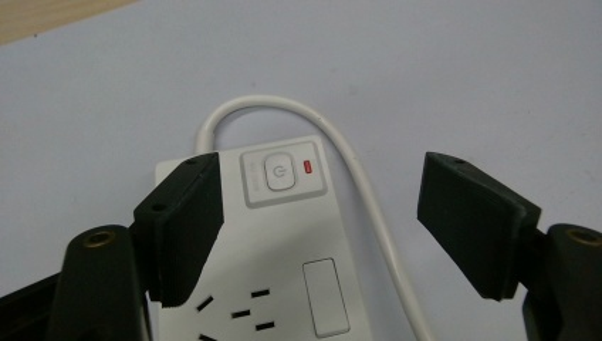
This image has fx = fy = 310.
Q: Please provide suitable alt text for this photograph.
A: A robotic gripper with two black fingers is held open above a pale work surface.
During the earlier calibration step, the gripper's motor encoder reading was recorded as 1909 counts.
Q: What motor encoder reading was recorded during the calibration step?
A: The recorded motor encoder reading was 1909 counts.
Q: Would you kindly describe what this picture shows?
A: The picture shows a white power strip with a switch, sockets and a curved white cable on a light surface, viewed between two black gripper fingers.
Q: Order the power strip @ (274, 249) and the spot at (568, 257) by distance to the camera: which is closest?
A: The spot at (568, 257), it seems.
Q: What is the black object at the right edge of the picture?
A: A gripper finger
